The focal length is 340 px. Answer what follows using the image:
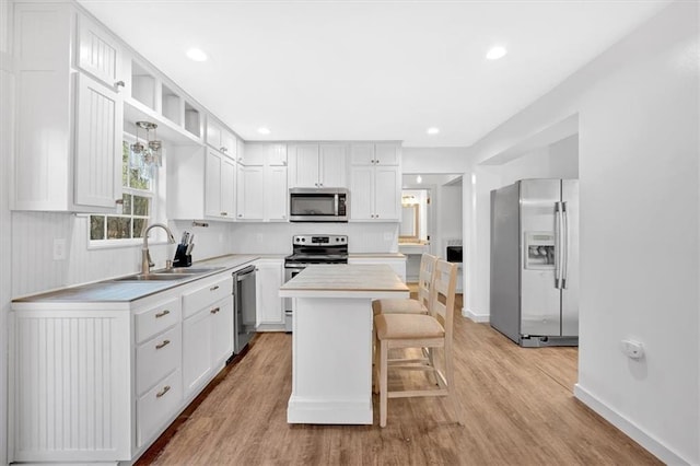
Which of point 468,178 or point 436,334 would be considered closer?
point 436,334

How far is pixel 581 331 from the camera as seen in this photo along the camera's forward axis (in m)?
2.58

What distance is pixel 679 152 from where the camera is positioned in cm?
178

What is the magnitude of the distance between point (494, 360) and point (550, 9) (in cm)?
285

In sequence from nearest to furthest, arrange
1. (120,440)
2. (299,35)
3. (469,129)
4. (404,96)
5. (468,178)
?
(120,440) → (299,35) → (404,96) → (469,129) → (468,178)

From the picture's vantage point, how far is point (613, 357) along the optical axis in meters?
2.22

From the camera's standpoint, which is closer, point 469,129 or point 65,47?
point 65,47

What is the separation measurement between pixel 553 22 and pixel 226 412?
3.19m

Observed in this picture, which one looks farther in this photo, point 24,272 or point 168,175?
point 168,175

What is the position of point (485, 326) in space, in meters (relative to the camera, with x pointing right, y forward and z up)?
(1.76, 4.47, -1.22)

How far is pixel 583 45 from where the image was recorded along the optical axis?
7.30ft

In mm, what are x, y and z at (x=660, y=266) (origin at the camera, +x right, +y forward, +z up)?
(1689, 1871, -182)

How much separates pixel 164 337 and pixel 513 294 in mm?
3409

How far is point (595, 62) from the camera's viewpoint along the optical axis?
94.3 inches

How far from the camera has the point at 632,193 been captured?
2064 millimetres

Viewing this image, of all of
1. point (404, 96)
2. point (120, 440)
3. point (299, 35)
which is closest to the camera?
point (120, 440)

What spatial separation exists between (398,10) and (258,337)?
11.6 feet

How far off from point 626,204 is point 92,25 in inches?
131

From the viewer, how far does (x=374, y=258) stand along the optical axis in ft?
14.1

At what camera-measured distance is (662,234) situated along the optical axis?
6.11ft

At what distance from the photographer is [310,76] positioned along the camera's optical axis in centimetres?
267

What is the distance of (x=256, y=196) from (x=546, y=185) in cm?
348

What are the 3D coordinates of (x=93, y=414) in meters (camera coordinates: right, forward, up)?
(-1.31, 1.75, -0.92)
